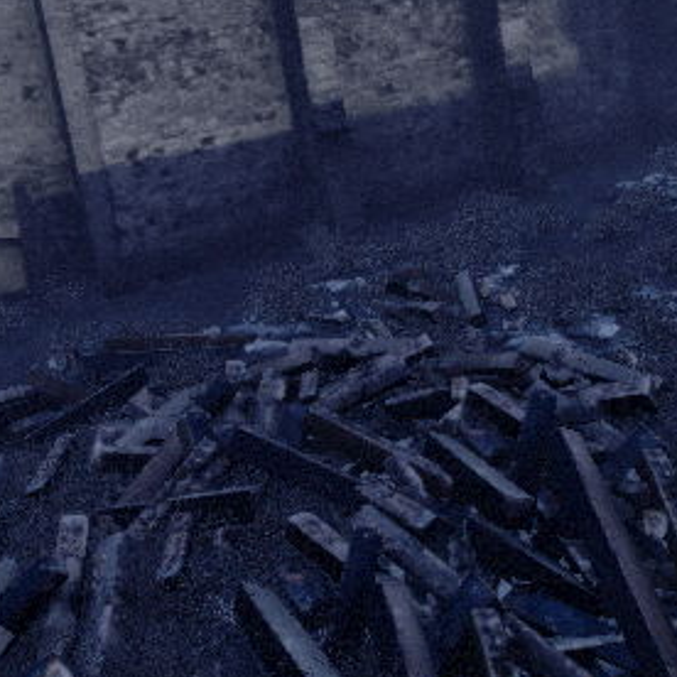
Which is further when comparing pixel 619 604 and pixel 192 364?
pixel 192 364

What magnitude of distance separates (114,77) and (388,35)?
18.1 ft

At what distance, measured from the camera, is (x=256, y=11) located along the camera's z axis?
13703 mm

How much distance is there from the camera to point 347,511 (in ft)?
21.1

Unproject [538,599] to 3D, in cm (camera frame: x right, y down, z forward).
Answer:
(123, 153, 530)

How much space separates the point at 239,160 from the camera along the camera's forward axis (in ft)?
47.1

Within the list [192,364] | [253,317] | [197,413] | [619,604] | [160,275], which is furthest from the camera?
[160,275]

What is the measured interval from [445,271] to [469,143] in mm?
6213

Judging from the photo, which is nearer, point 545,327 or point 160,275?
point 545,327

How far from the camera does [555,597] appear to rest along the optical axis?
5.32 metres

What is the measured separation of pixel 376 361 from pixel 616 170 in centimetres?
1117

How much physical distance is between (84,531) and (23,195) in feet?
30.4

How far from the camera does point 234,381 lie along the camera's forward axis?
777cm

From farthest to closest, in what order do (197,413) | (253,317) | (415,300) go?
(253,317) > (415,300) > (197,413)

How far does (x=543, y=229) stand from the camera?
13.3 metres

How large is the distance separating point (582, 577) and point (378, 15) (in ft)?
40.2

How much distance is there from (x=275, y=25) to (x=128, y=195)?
164 inches

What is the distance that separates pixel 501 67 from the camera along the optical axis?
15.2m

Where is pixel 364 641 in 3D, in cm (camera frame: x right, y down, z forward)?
(15, 170, 513)

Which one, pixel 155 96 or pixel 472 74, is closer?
pixel 155 96

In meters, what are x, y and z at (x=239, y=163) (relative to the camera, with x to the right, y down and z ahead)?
(-1.87, -3.34, 14.39)

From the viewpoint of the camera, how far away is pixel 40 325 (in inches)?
526

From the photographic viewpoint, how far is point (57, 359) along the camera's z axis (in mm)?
10563
